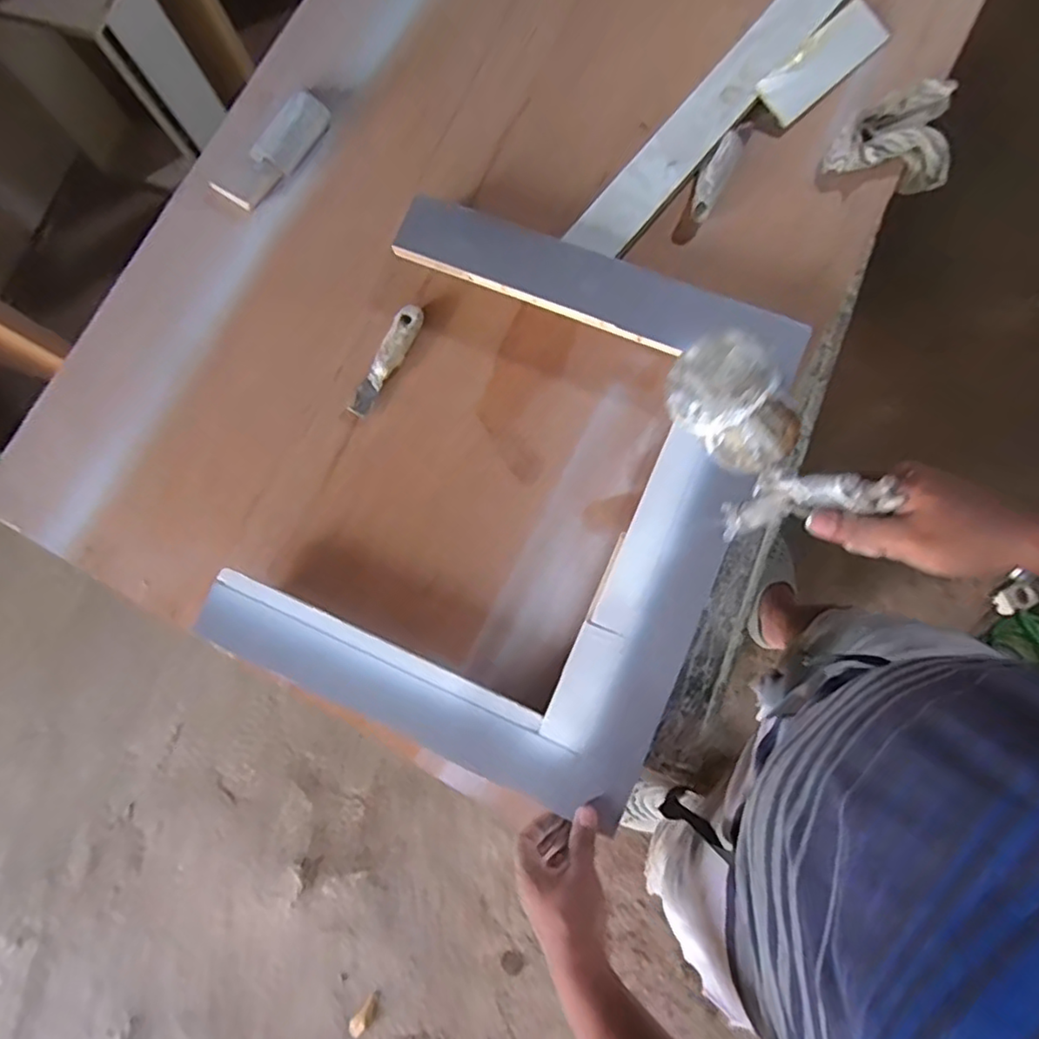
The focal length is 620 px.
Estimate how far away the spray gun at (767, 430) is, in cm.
48.6
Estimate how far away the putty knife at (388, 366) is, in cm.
76.9
